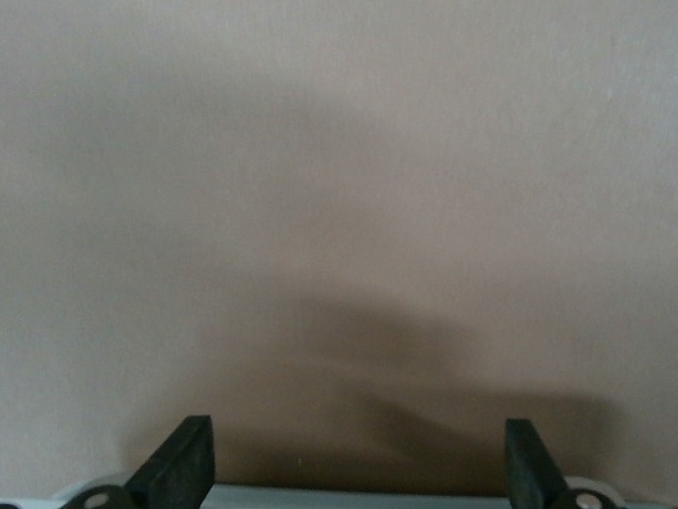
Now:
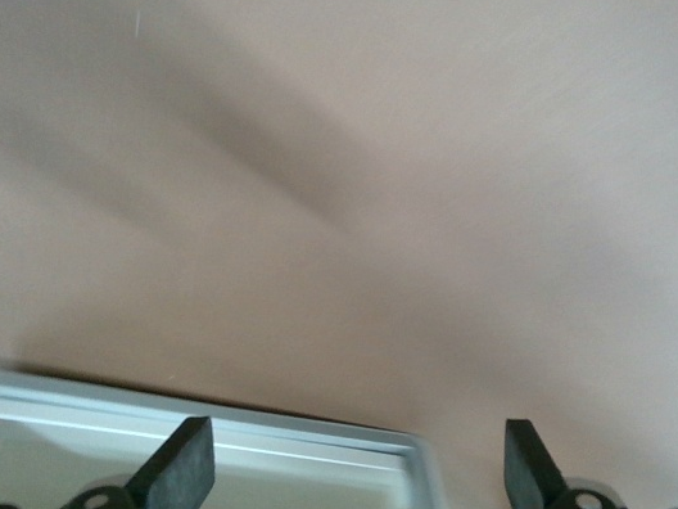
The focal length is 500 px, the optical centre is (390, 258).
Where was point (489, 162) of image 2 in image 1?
[667, 21]
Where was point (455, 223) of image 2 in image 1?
[639, 131]
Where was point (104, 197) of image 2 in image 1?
[182, 217]
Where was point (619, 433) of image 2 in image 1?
out of view
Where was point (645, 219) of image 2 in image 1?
out of view
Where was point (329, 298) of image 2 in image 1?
[485, 297]
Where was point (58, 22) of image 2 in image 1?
[105, 13]
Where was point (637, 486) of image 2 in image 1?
out of view
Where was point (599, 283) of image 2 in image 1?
out of view
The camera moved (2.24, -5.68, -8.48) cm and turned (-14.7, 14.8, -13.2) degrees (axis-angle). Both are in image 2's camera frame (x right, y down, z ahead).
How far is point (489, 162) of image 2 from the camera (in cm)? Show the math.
Same point in image 1: (667, 21)
Lens distortion: small
Without the rotation = (667, 21) rotated by (14.7, -14.8, 13.2) degrees = (604, -56)
Disparity in y = -56 - 162 = -218 px
Pixels from centre = -56 - 258 = -314 px
Depth = (focal length × move down - pixels from centre × move ahead) / disparity = (500 × (-5.68) - (-314) × (-8.48)) / (-218) = (-2840 - 2662.72) / (-218) = -5502.72 / (-218) = 25.2 cm
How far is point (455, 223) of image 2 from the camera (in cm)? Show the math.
Same point in image 1: (639, 131)
Lens distortion: small
Without the rotation = (639, 131) rotated by (14.7, -14.8, 13.2) degrees = (543, 51)
Disparity in y = 51 - 223 = -172 px
Pixels from centre = 51 - 258 = -207 px
Depth = (focal length × move down - pixels from centre × move ahead) / disparity = (500 × (-5.68) - (-207) × (-8.48)) / (-172) = (-2840 - 1755.36) / (-172) = -4595.36 / (-172) = 26.7 cm
